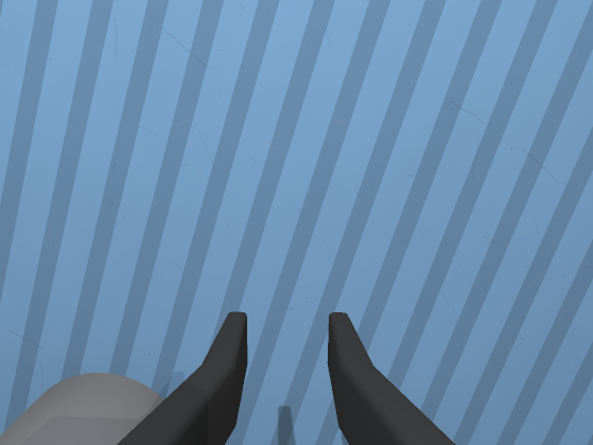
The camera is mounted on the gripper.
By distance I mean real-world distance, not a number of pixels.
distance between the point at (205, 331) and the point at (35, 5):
0.16 m.
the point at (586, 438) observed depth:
0.21 m.
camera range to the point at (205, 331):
0.20 m.
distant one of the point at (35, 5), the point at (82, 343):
The point at (82, 343).
